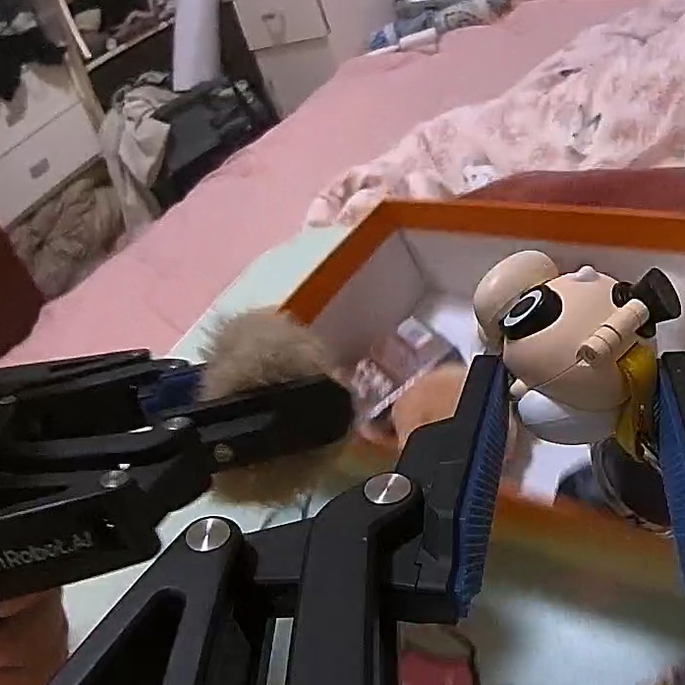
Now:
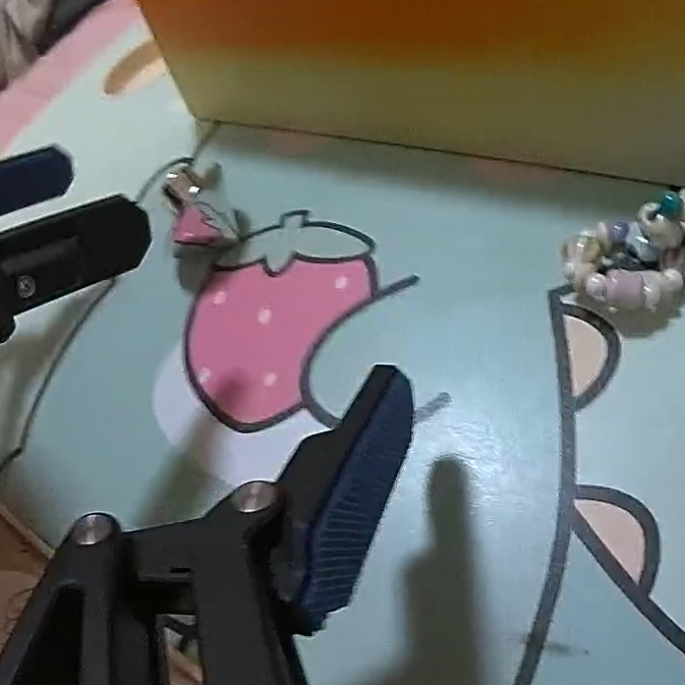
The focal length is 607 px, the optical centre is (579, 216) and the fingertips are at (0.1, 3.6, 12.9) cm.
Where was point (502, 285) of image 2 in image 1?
out of view
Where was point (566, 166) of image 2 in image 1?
[652, 590]
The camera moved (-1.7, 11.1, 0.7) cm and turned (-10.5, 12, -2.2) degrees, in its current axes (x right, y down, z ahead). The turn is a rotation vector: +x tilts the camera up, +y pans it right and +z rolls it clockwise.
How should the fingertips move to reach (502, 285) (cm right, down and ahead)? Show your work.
In image 1: out of view, so can't triangulate
Depth by eye ≈ 16.7 cm
Right of the camera = (x − centre x) × depth ÷ focal length = (502 − 579) × 16.7 ÷ 607 = -2.1 cm
Down from the camera = (y − centre y) × depth ÷ focal length = (285 − 216) × 16.7 ÷ 607 = 1.9 cm
Offset = (right, down, depth) − fingertips = (-2.1, 1.9, 16.7) − (0.1, 3.6, 12.9) = (-2.2, -1.7, 3.8) cm
Between the fingers? no
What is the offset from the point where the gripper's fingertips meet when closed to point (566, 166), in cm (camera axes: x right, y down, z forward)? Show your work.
In image 1: (652, 590)
Lens distortion: too large to triangulate
Depth by eye ≈ 19.4 cm
Right of the camera = (x − centre x) × depth ÷ focal length = (566 − 579) × 19.4 ÷ 607 = -0.4 cm
Down from the camera = (y − centre y) × depth ÷ focal length = (166 − 216) × 19.4 ÷ 607 = -1.6 cm
Offset = (right, down, depth) − fingertips = (-0.4, -1.6, 19.4) − (0.1, 3.6, 12.9) = (-0.5, -5.2, 6.5) cm
Between the fingers? no
